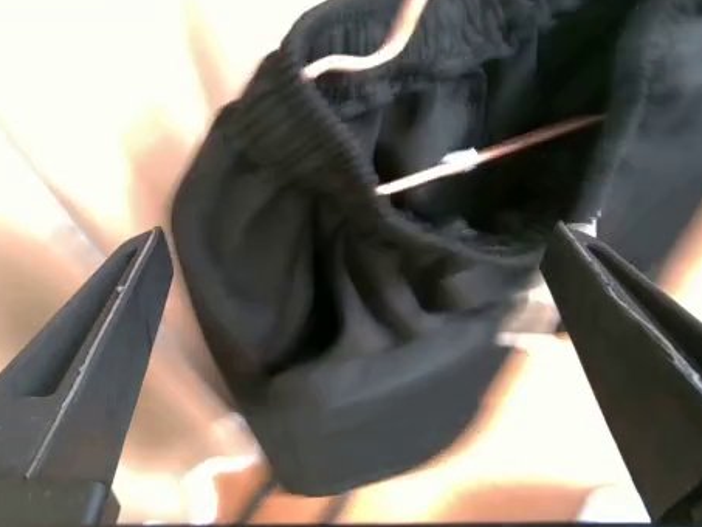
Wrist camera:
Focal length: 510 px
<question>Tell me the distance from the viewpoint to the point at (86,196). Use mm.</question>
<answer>613 mm</answer>
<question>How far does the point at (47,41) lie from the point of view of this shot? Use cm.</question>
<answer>51.2 cm</answer>
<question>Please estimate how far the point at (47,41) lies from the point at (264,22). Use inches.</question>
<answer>11.5 in</answer>
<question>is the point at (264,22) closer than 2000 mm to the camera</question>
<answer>yes</answer>
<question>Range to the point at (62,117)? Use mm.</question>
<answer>555 mm</answer>
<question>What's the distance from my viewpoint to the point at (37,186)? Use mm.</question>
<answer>547 mm</answer>
